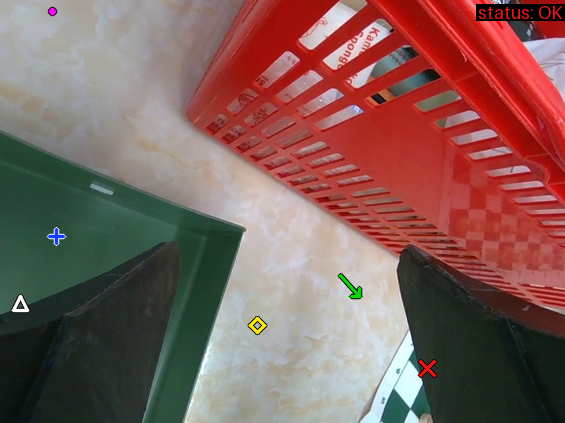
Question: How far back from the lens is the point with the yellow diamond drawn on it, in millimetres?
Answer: 330

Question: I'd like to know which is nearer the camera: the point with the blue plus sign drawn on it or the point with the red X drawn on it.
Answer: point with the red X drawn on it

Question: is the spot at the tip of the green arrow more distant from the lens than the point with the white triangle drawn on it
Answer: Yep

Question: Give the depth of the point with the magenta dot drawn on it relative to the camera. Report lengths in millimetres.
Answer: 270

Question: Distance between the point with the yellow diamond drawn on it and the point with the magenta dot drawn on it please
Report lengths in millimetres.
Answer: 289

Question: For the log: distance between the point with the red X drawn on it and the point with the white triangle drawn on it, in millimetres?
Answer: 245

